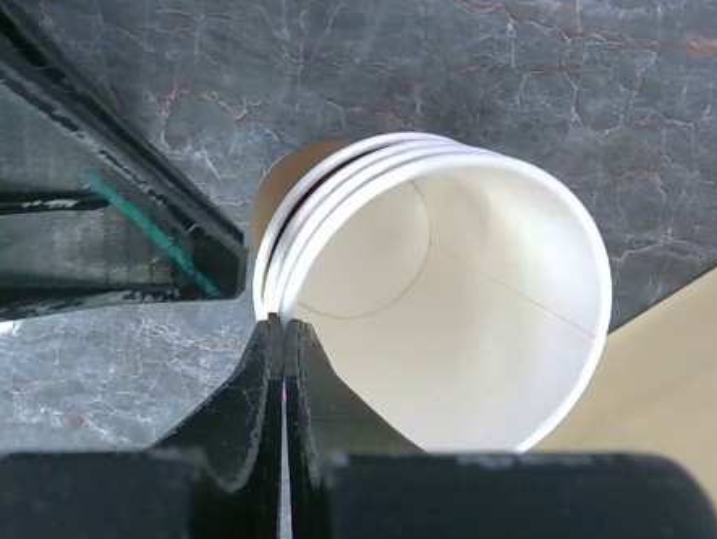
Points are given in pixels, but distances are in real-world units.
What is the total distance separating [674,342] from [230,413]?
25.1 centimetres

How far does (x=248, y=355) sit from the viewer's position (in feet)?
0.395

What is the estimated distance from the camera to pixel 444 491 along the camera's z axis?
0.034 meters

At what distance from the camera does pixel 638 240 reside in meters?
0.305

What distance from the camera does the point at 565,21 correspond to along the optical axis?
273 millimetres

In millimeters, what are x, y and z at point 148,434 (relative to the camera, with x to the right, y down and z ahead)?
(-108, 85, 318)

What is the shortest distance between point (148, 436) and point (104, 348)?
5.2cm

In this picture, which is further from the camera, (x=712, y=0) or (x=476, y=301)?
(x=712, y=0)

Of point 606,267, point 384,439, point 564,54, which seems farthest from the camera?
point 564,54

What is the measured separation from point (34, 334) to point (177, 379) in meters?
0.073

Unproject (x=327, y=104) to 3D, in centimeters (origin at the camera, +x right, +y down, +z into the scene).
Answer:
(-1.4, -7.2, 27.5)

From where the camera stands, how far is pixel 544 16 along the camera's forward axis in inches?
10.68

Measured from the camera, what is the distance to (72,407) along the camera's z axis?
31.0 cm

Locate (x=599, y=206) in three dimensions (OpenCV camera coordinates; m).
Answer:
(0.109, -0.029, 0.299)

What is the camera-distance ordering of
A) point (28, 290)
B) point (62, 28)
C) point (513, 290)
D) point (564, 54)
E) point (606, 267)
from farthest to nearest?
1. point (564, 54)
2. point (62, 28)
3. point (513, 290)
4. point (606, 267)
5. point (28, 290)

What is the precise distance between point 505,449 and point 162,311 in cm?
18.3

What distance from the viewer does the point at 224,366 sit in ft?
1.015

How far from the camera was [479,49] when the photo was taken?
0.273m

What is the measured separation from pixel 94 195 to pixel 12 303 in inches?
1.13

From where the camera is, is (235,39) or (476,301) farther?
(235,39)

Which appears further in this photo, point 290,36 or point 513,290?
point 290,36

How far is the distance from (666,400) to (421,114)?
153 mm

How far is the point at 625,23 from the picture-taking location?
275mm
